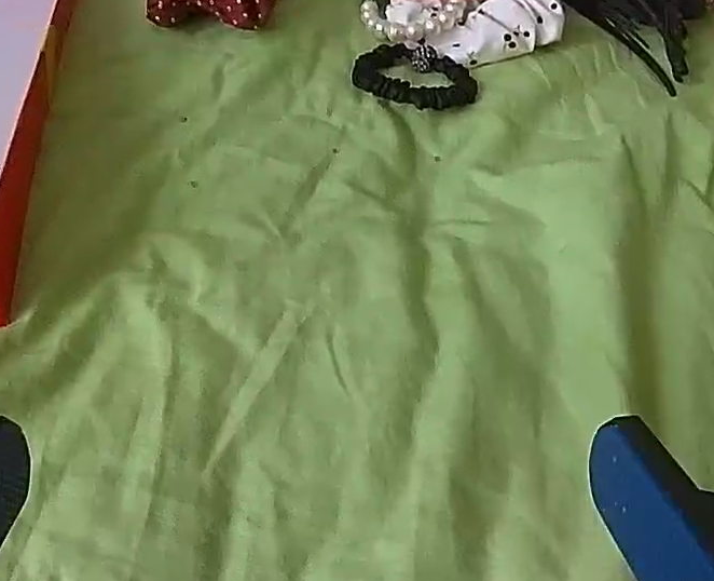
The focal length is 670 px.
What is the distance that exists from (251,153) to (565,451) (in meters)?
0.167

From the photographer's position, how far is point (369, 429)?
0.629ft

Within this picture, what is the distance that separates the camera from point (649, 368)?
20.2 cm

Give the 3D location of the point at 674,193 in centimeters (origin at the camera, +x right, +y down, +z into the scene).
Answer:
(13.6, -3.8, 25.8)

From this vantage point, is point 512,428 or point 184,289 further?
point 184,289

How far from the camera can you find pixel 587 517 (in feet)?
0.572

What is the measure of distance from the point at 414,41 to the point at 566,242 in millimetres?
147

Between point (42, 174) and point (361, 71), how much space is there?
0.493ft

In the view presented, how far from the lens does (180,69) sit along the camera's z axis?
297 mm

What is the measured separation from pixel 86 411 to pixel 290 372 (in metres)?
0.064

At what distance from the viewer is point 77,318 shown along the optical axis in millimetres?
206

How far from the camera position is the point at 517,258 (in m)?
0.234

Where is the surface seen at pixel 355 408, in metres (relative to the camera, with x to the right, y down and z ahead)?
(0.000, 0.035, 0.195)

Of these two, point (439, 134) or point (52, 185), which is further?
point (439, 134)

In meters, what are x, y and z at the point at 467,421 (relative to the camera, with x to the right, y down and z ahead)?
(0.033, 0.039, 0.194)

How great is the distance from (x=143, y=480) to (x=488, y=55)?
0.249 metres

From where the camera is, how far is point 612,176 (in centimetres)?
23.9

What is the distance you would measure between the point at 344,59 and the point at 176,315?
0.165 meters

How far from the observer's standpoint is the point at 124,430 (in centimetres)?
18.5

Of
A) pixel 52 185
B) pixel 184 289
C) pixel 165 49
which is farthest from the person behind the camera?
pixel 165 49

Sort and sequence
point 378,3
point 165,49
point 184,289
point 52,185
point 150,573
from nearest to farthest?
1. point 150,573
2. point 184,289
3. point 52,185
4. point 165,49
5. point 378,3

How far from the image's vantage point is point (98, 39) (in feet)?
1.018

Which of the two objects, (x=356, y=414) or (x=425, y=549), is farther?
(x=356, y=414)
